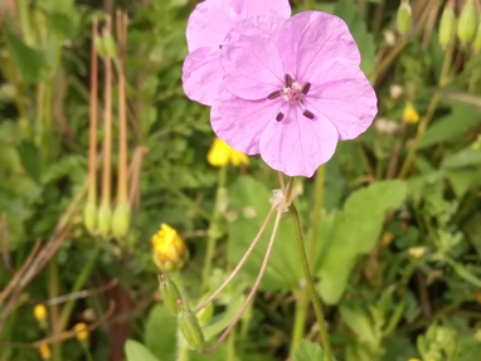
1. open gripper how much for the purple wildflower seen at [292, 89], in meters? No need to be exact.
About 0.03 m
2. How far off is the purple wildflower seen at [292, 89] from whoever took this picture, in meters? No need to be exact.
About 0.16 m
